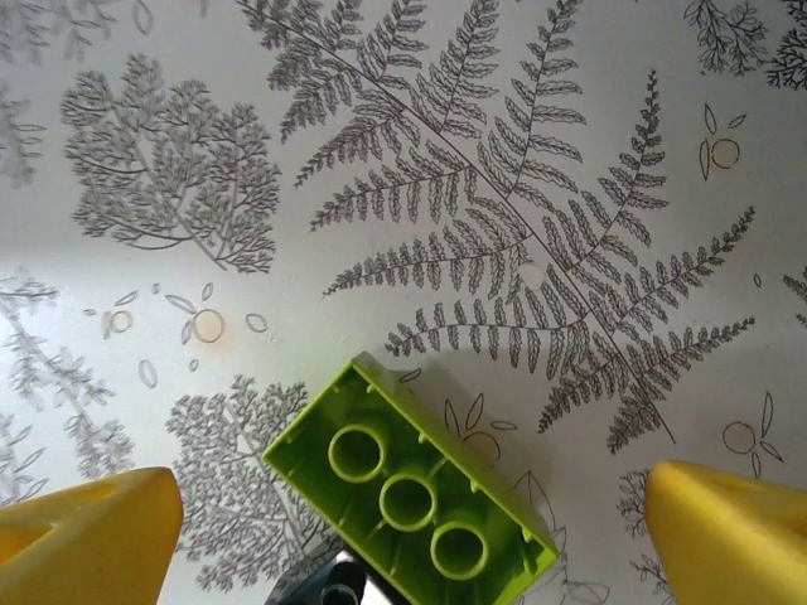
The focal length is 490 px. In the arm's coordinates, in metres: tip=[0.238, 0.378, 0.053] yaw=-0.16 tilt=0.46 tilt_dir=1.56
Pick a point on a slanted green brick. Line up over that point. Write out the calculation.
Slanted green brick: pixel (407, 498)
Where the gripper would land: (418, 456)
Error right in the image: about -0.002 m
Error up in the image: about -0.011 m
Image right, in the arm's axes = (cos(yaw), sin(yaw)) = (cos(-0.16), sin(-0.16)) = (0.987, -0.159)
Image up, in the arm's axes = (-sin(yaw), cos(yaw)) = (0.159, 0.987)
Move = error right * image right + error up * image up = -0.002 * (0.987, -0.159) + (-0.011) * (0.159, 0.987) = (-0.004, -0.011) m
Target = tip + move = (0.238, 0.378) + (-0.004, -0.011) = (0.234, 0.367) m
Length of the move = sqrt((-0.004)^2 + (-0.011)^2) = 0.012 m
Lined up already (within 0.02 m)? 0.012 < 0.02, so yes
